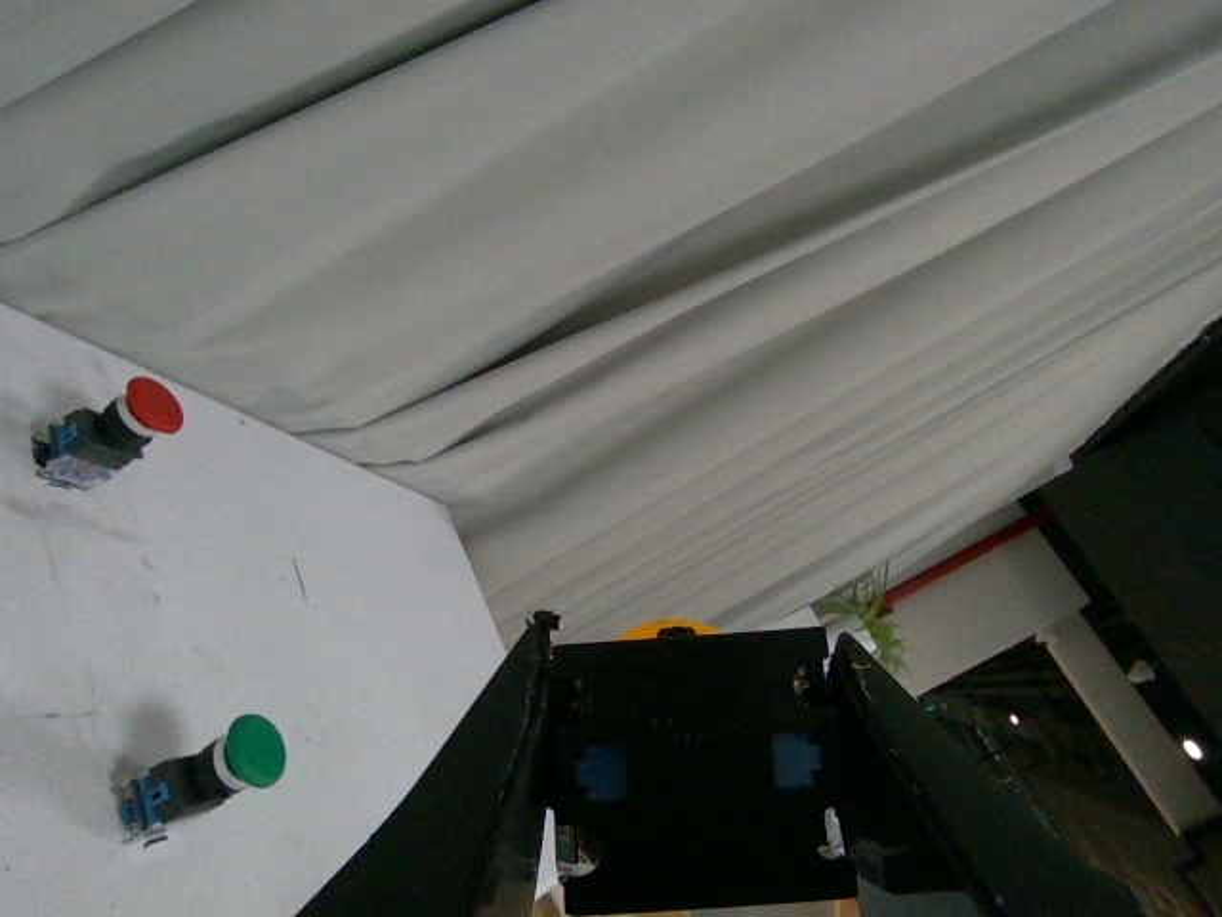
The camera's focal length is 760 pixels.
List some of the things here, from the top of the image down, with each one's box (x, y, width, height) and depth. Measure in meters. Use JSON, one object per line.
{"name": "white curtain", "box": [0, 0, 1222, 638], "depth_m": 0.777}
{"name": "red push button", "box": [126, 376, 57, 58], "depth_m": 0.443}
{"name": "green push button", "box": [223, 714, 63, 73], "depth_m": 0.380}

